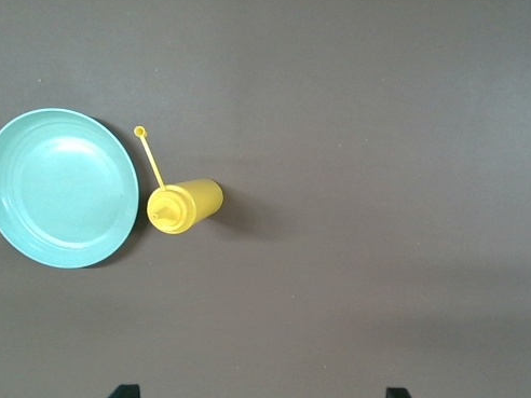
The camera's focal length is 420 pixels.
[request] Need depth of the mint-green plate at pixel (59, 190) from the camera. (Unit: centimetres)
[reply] approximately 53.4 cm
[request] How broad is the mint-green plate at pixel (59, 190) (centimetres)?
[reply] approximately 19.9 cm
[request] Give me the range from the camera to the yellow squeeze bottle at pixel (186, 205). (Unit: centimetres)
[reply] approximately 39.8 cm
